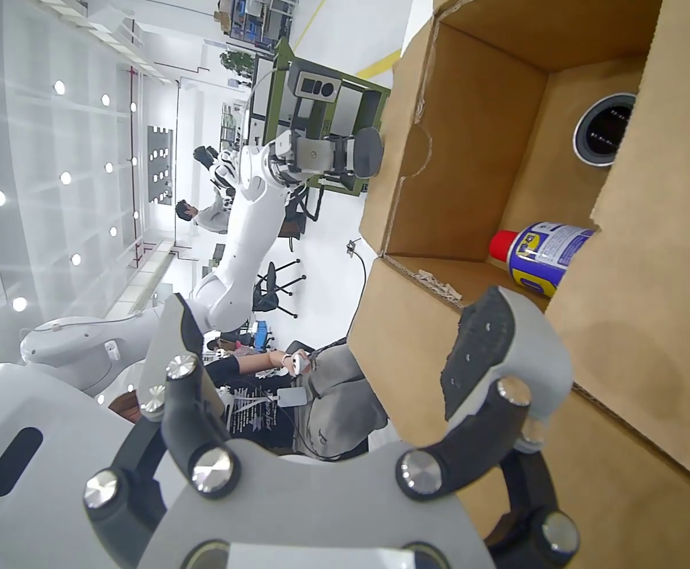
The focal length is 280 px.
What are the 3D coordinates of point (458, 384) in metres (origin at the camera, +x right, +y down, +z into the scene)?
(0.035, 0.032, 0.087)

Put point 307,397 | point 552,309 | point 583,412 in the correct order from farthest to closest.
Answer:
point 307,397
point 552,309
point 583,412

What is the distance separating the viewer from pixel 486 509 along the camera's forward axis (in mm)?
162

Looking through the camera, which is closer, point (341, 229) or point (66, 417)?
point (66, 417)

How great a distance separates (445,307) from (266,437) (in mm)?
1022

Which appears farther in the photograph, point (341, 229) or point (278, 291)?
point (278, 291)

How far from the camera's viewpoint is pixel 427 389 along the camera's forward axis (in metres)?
0.218

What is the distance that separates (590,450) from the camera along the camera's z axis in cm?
12.1

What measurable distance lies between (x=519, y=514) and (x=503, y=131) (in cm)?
35.2

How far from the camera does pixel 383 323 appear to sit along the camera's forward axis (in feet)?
0.940

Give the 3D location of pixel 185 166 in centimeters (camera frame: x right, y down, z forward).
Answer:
(-342.5, -250.9, 555.9)

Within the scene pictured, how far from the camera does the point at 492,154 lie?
0.309m

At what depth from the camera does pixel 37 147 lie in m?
3.389

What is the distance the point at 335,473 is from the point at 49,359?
0.525 metres

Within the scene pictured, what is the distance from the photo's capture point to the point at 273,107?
5.154 ft

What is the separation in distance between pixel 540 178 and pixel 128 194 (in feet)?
23.905

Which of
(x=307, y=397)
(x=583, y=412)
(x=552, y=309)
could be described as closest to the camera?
(x=583, y=412)

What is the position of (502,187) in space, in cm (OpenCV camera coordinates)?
(18.7, -11.5, 32.9)

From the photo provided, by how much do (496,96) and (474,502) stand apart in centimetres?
36.3

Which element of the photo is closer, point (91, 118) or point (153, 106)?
point (91, 118)

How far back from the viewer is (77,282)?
170.95 inches

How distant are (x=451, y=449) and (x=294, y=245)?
4292 millimetres

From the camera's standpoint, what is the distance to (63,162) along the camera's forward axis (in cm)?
386.0
